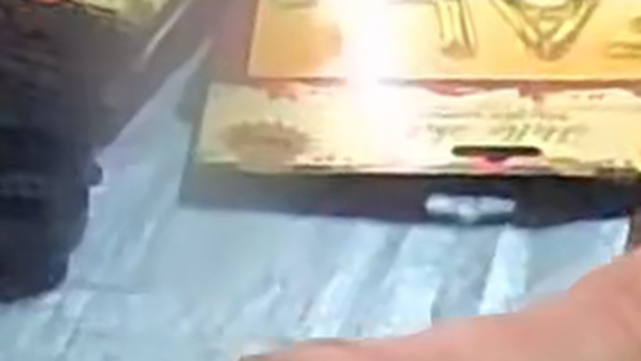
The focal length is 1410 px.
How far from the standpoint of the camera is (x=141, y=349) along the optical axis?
406mm

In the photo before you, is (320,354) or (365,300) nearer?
(320,354)

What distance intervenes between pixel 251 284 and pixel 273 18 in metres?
0.142

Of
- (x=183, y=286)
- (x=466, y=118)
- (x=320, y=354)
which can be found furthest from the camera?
(x=466, y=118)

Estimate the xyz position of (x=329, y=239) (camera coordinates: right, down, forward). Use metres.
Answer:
(0.003, 0.019, 0.449)

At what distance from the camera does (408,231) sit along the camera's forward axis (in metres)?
0.453

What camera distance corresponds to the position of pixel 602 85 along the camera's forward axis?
19.13 inches

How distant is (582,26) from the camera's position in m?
0.519

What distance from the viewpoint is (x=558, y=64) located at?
497 mm

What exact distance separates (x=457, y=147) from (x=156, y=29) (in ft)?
0.349

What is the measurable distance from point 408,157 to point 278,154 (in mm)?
42

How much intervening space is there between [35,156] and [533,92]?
0.170 meters

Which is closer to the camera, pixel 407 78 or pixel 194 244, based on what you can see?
pixel 194 244

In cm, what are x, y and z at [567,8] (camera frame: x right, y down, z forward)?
(9.3, -6.5, 53.3)

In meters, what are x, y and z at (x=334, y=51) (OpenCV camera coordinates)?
(0.005, -0.047, 0.506)

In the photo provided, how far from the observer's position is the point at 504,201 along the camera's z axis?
461 millimetres

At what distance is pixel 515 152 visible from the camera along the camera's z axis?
458 millimetres

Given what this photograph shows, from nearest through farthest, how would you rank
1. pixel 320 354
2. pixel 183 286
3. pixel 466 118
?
pixel 320 354, pixel 183 286, pixel 466 118

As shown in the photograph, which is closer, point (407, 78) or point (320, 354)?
point (320, 354)

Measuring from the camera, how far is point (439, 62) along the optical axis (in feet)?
1.643

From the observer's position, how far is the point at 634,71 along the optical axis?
0.495m

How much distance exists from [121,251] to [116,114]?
0.226 feet
